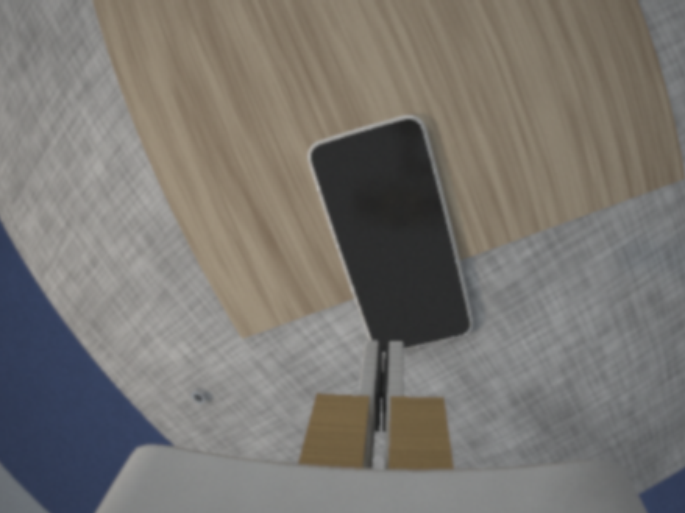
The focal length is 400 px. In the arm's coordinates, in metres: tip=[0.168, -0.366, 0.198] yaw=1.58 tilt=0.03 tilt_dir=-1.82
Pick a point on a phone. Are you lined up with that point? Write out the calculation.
Phone: at (393, 231)
Where the gripper would land: (394, 261)
Error right in the picture: about -0.001 m
Error up in the picture: about 0.019 m
Picture right, in the arm's axes = (cos(yaw), sin(yaw)) = (cos(1.58), sin(1.58)) = (-0.009, 1.000)
Picture up, in the arm's axes = (-sin(yaw), cos(yaw)) = (-1.000, -0.009)
Move = error right * picture right + error up * picture up = -0.001 * (-0.009, 1.000) + 0.019 * (-1.000, -0.009) = (-0.019, -0.001) m
New position = tip + move = (0.168, -0.366) + (-0.019, -0.001) = (0.149, -0.367) m
Length of the move = sqrt((-0.019)^2 + (-0.001)^2) = 0.019 m
Lined up (within 0.02 m)? 0.019 < 0.02, so yes
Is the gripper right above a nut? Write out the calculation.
Nut: at (202, 395)
Where the gripper would land: (394, 261)
Error right in the picture: about -0.163 m
Error up in the picture: about -0.125 m
Picture right, in the arm's axes = (cos(yaw), sin(yaw)) = (cos(1.58), sin(1.58)) = (-0.009, 1.000)
Picture up, in the arm's axes = (-sin(yaw), cos(yaw)) = (-1.000, -0.009)
Move = error right * picture right + error up * picture up = -0.163 * (-0.009, 1.000) + (-0.125) * (-1.000, -0.009) = (0.126, -0.162) m
New position = tip + move = (0.168, -0.366) + (0.126, -0.162) = (0.294, -0.528) m
Length of the move = sqrt(0.126^2 + (-0.162)^2) = 0.205 m
Lined up (within 0.02 m)? 0.205 >= 0.02, so no
